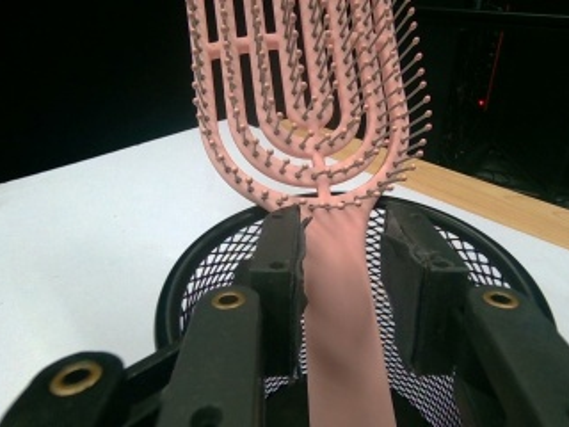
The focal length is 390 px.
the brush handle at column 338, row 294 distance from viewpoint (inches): 3.5
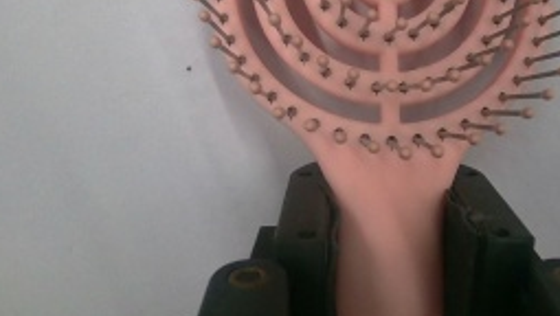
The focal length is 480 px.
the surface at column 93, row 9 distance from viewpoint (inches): 4.4
